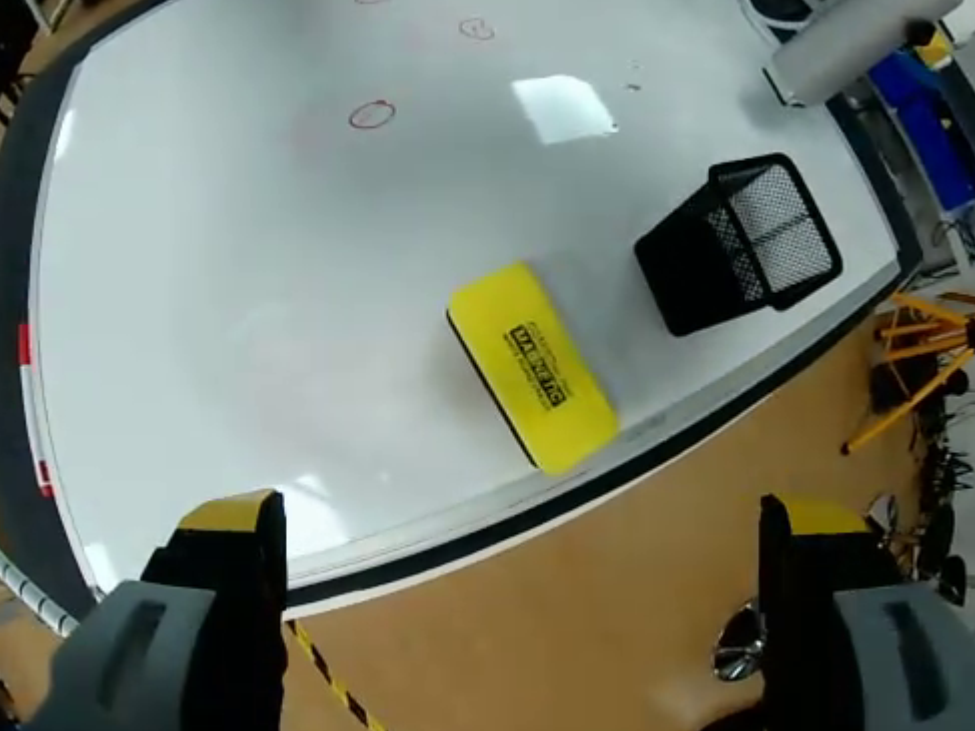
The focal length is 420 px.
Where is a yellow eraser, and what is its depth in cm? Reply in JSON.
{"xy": [505, 319], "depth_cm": 22.0}
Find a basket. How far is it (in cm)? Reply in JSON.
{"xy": [745, 247], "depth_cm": 18.0}
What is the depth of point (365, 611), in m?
0.82
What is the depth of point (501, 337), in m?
0.22
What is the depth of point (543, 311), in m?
0.23
